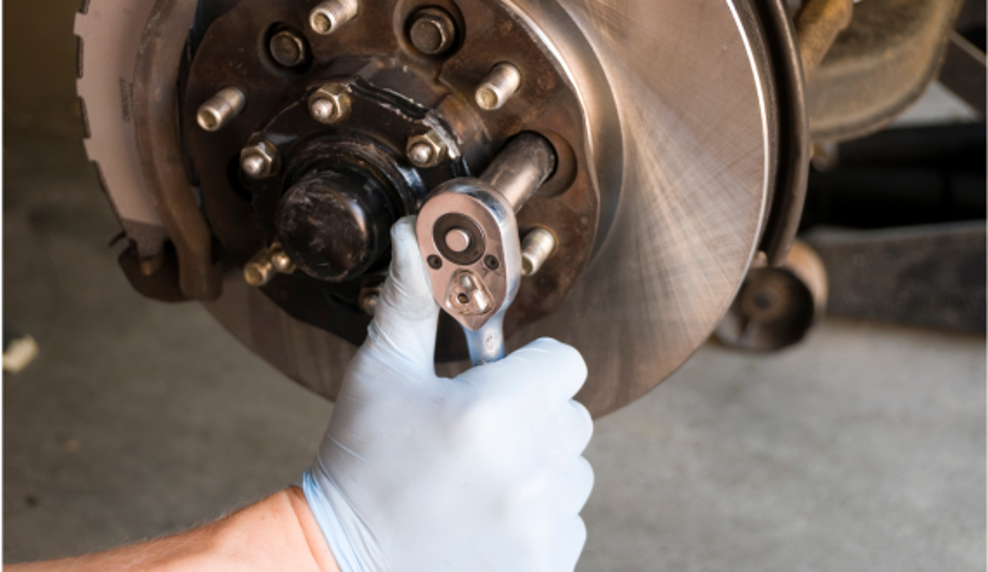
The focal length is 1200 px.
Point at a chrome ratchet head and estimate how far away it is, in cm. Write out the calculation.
Position in the image: (472, 260)
Opposite edges: (458, 179), (489, 361)
Size in the image = √((489 − 458)² + (361 − 179)²) = 185 px
Real size ≈ 8.0 cm
Depth = focal length × real size ÷ size in the image = 1200 × 8.0 ÷ 185 = 51.9 cm
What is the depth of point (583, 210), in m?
0.549
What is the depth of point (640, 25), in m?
0.542
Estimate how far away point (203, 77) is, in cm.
56.6
